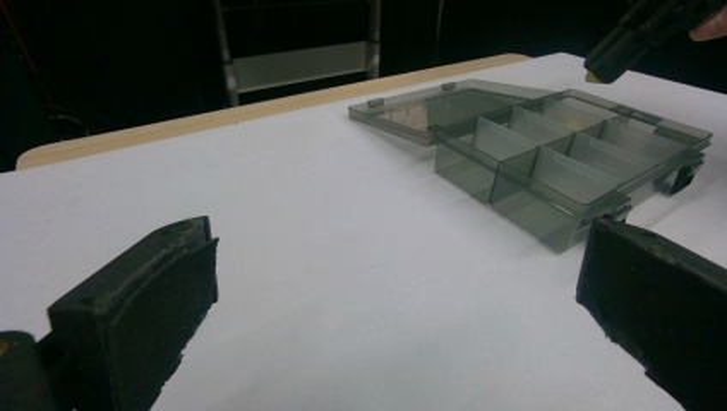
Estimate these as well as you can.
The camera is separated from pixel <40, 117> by 104.1 centimetres.
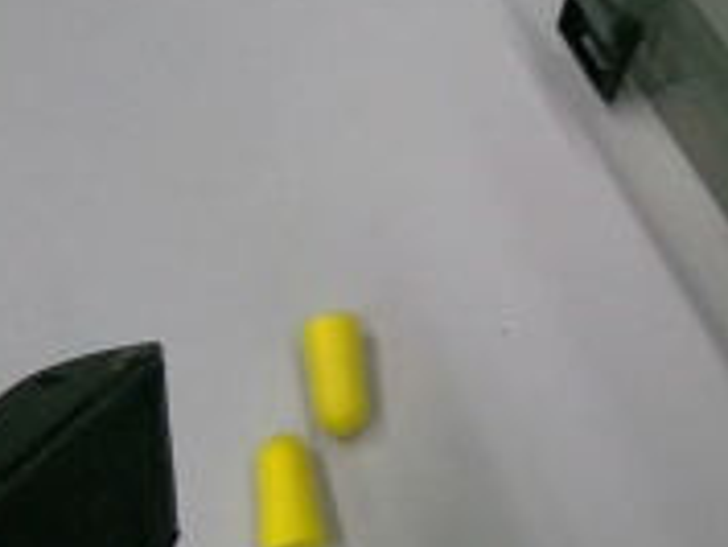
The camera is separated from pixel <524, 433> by 18.4 centimetres.
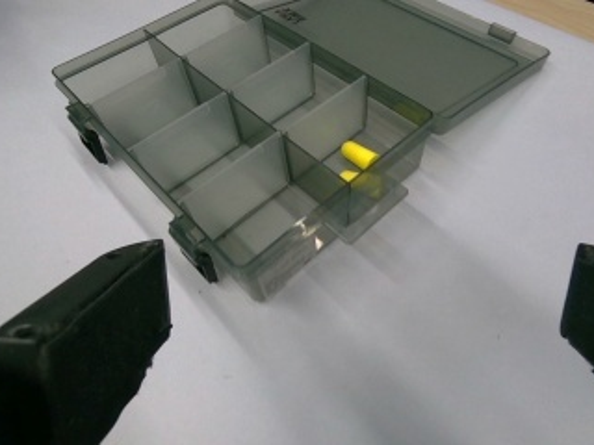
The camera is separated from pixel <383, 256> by 21.0 centimetres.
